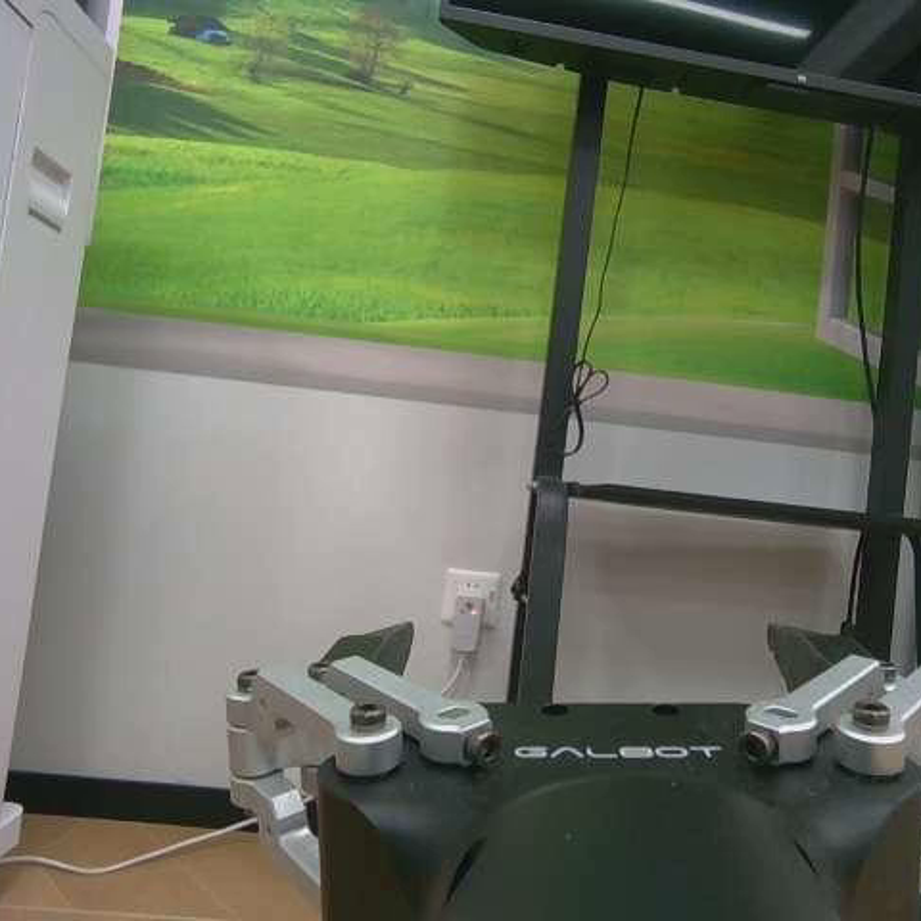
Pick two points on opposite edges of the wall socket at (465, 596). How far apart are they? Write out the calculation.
Real span ≈ 9.0 cm
Edges: (444, 595), (501, 600)
Span in the image = √((501 - 444)² + (600 - 595)²) = 57 px
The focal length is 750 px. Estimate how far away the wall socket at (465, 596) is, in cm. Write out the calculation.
Depth = focal length · real span / span in the image = 750 · 9.0 / 57 = 118.4 cm
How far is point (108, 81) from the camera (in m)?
0.93
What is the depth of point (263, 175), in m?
1.18
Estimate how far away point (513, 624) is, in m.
1.19
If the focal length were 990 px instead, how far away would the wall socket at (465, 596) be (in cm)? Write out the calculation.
Depth = focal length · real span / span in the image = 990 · 9.0 / 57 = 156.3 cm
